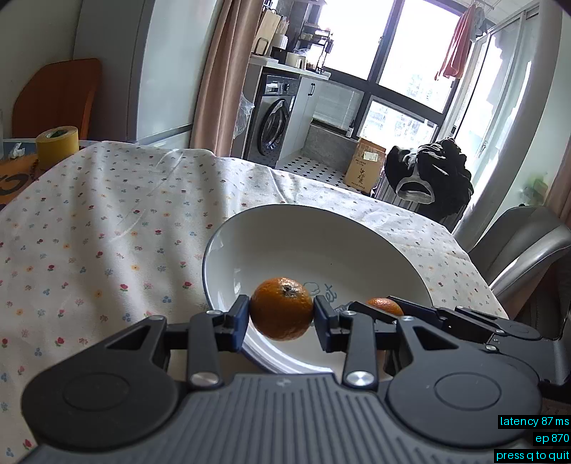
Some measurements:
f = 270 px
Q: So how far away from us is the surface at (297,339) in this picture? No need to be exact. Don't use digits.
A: Twenty centimetres
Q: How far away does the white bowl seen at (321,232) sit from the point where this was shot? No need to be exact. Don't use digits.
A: Twenty-nine centimetres
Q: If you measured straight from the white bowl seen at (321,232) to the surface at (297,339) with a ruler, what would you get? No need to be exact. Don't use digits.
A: Thirteen centimetres
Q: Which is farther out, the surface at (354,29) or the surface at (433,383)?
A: The surface at (354,29)
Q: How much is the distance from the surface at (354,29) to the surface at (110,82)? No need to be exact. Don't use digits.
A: Two hundred forty-six centimetres
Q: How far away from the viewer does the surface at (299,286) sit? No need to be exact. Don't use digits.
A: Fourteen centimetres
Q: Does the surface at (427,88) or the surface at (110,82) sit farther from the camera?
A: The surface at (427,88)
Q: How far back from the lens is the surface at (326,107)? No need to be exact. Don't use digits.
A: Two hundred fifty-six centimetres
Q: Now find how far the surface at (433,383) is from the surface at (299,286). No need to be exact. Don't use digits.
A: Ten centimetres
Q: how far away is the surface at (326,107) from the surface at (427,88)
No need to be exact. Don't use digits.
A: One hundred ten centimetres
